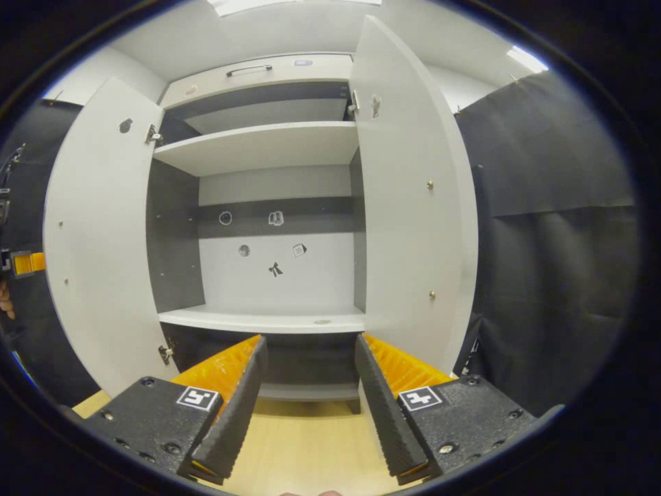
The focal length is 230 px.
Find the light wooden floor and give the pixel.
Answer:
(307,455)

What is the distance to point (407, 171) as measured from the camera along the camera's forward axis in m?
0.183

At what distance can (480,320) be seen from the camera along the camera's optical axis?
2.793ft

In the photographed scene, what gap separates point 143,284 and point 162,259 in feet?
0.332

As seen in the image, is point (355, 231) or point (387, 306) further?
point (355, 231)

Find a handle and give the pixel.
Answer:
[248,69]

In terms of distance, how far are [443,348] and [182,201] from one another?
645mm

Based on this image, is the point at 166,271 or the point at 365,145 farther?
the point at 166,271

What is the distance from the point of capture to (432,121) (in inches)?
4.79

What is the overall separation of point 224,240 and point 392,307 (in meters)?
0.544

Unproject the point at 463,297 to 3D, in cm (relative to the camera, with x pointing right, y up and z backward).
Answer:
(8.3, -3.3, -11.7)

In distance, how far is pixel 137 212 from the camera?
12.16 inches

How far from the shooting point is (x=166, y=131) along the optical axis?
1.105 ft

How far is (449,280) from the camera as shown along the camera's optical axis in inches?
5.10

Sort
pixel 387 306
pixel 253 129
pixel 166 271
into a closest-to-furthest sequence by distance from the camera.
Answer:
pixel 387 306, pixel 253 129, pixel 166 271

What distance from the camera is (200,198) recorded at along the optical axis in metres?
0.586

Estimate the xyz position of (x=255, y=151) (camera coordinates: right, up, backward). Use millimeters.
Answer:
(-163, 250, -435)

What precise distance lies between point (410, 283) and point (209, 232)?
60.8 centimetres

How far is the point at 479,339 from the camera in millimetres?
857
